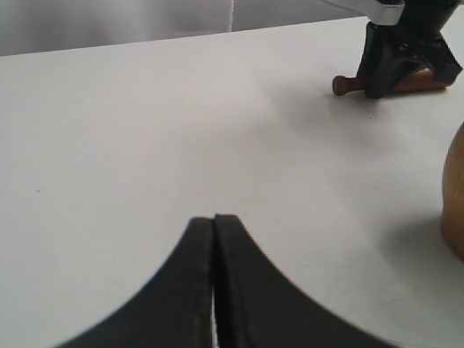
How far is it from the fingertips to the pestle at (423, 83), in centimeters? around 44.7 centimeters
